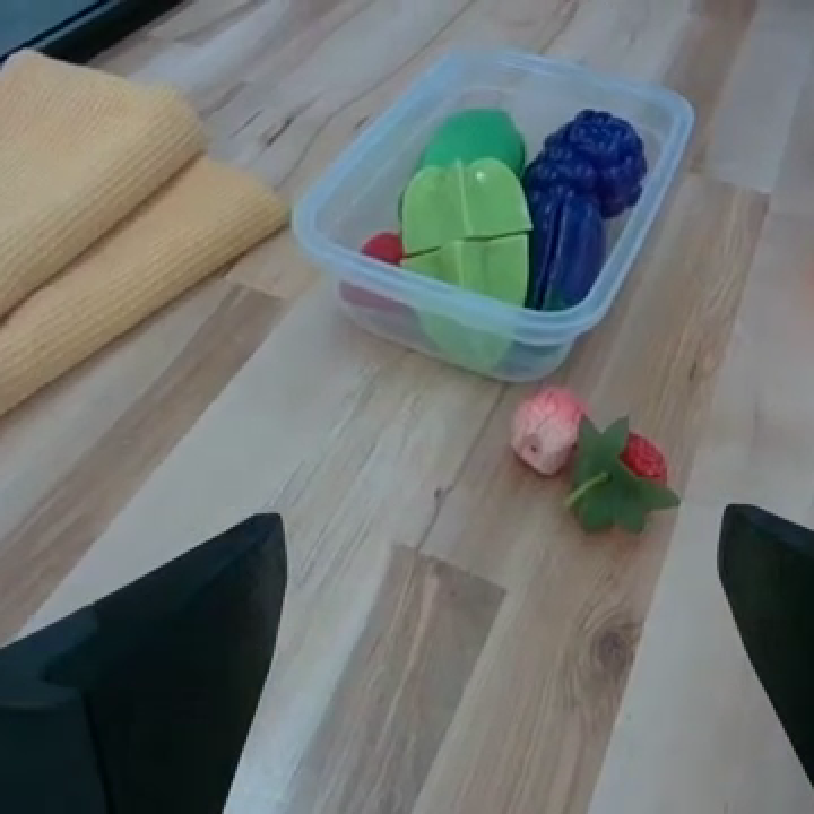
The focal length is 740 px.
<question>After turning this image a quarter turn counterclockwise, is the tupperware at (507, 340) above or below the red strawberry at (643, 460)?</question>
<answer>Below</answer>
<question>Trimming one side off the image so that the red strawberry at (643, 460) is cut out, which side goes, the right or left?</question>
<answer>Right</answer>
